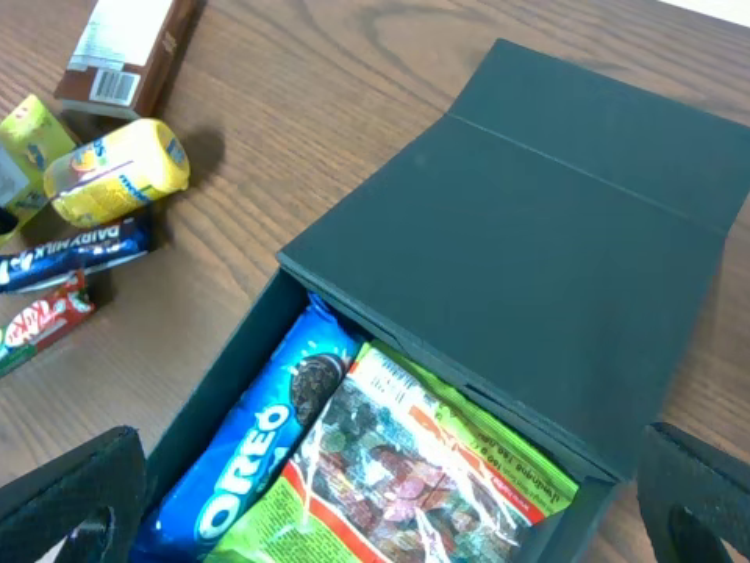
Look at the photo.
- To separate the blue packet at (271, 416) from the lid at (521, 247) by inserting the gripper between them, on which side of the lid does it enter in the image, right or left?
- left
- If the image is given a quarter turn clockwise, would the lid end up above or below the blue packet at (271, 416)?
- below
